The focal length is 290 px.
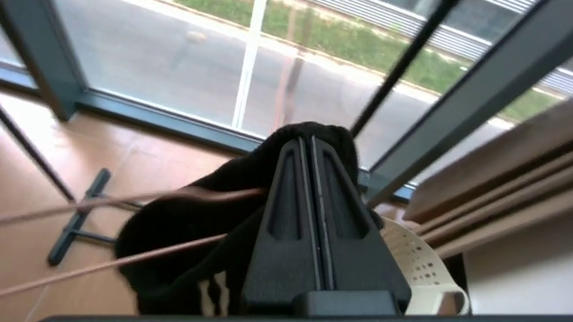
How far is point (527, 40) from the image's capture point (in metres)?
0.72

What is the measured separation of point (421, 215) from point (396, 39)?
83.4 centimetres

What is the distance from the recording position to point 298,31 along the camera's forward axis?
3.054ft

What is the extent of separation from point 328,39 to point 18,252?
4.232ft

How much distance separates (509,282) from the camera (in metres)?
1.15

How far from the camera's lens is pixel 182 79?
48.74 inches

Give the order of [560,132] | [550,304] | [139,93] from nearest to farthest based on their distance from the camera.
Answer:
[560,132] → [550,304] → [139,93]

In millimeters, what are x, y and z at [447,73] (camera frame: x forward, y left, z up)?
(943, -526, 288)

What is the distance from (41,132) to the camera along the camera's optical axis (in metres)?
1.24

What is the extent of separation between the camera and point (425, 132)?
3.581 ft

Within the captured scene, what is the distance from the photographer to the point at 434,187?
1.26 meters

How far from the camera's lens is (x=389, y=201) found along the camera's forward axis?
160.4cm

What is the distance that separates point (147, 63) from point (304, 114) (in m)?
0.69

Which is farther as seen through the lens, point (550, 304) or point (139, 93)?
point (139, 93)

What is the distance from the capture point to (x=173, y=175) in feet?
4.26

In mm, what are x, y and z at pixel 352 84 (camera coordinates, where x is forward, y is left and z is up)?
(1069, -244, 285)

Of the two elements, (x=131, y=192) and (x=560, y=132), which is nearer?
(x=560, y=132)

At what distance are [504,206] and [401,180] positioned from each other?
366mm

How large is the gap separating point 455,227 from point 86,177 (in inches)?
60.80

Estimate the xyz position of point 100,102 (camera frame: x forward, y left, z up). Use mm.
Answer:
(1340, 875, 278)

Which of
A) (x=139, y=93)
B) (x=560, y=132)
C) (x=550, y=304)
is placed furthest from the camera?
(x=139, y=93)

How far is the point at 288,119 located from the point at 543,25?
889mm
